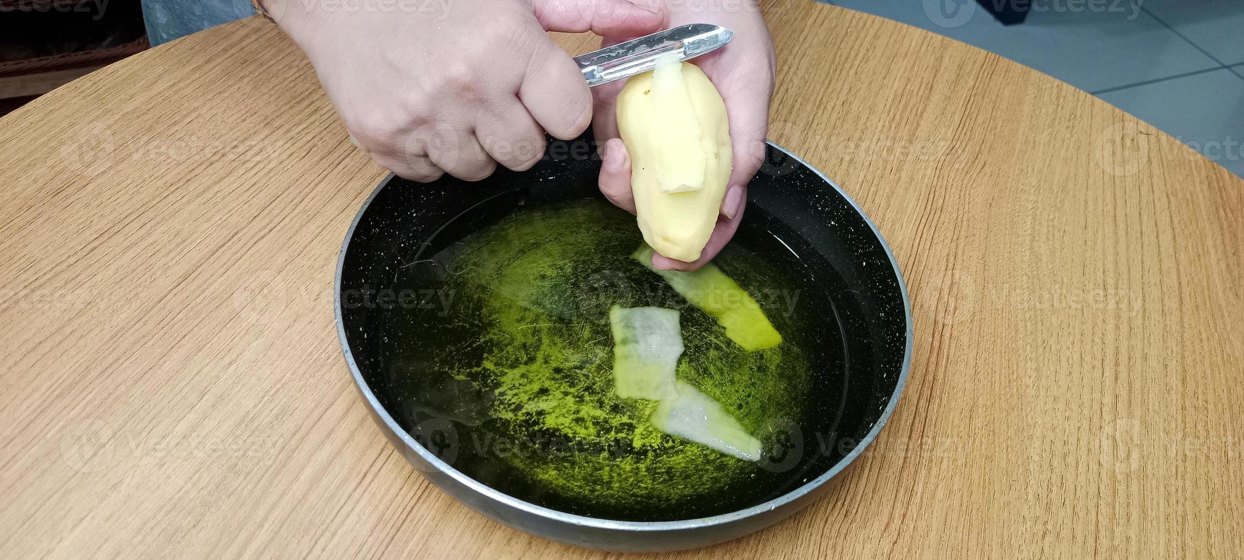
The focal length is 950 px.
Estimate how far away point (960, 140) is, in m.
0.588
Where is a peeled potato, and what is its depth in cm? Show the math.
Location: (674, 156)
Endpoints: (669, 64), (684, 260)
Size in pixels = sqrt((684 - 669)**2 + (260 - 64)**2) = 197 px
True size ~ 9.2 cm
Depth = focal length * true size / size in pixels = 950 * 9.2 / 197 = 44.4 cm
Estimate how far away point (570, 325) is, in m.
0.472
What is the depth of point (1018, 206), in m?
0.548
